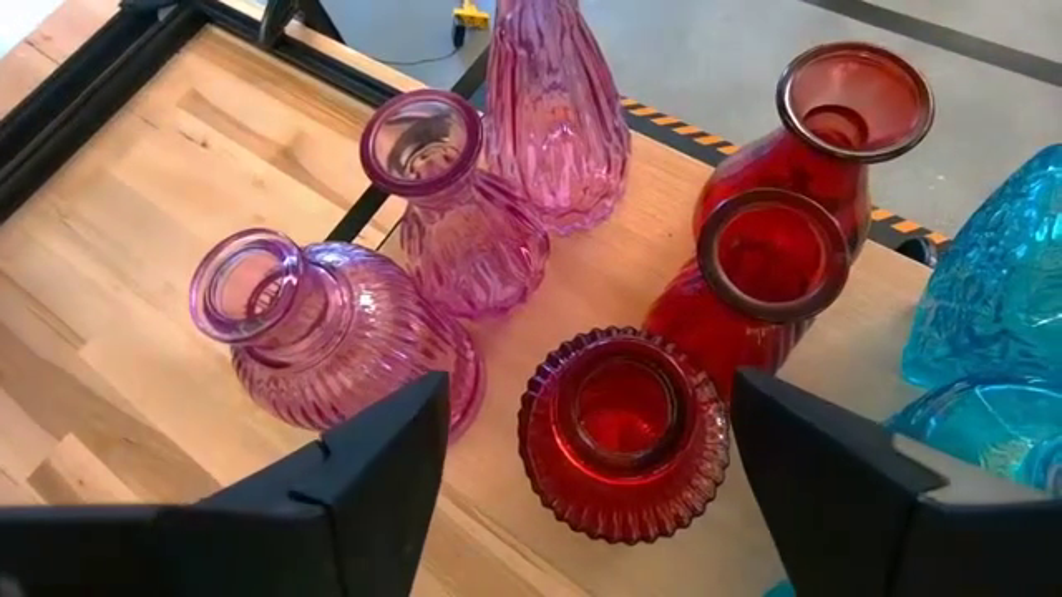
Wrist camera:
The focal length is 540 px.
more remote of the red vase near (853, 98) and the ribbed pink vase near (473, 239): ribbed pink vase
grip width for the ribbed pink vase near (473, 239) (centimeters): 4.3
